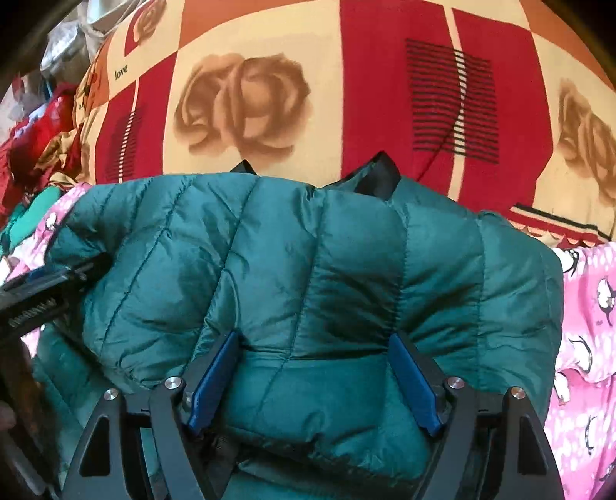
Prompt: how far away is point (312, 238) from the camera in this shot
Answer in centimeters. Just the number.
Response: 12.3

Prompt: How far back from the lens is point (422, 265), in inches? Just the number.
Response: 4.7

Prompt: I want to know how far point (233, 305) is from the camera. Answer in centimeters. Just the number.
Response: 11.9

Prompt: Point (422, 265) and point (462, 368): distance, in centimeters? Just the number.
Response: 6.1

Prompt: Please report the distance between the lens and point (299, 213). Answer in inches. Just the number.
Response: 5.1

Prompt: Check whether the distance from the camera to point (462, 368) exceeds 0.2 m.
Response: No

